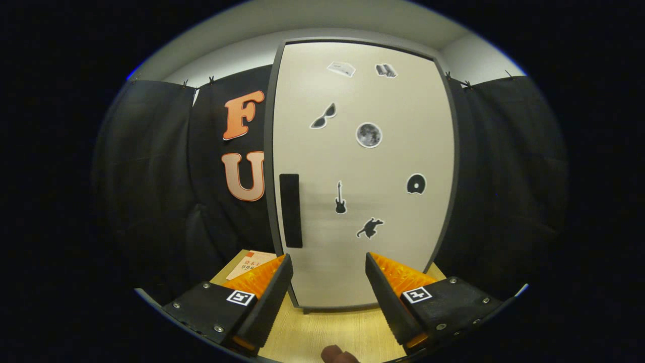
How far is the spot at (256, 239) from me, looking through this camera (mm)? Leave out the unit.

789

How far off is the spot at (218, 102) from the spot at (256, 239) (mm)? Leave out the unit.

924

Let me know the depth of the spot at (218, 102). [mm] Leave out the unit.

665

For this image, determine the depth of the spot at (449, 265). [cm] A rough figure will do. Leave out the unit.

80

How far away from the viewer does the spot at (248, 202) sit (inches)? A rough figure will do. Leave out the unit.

30

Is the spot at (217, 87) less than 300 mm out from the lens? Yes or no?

no

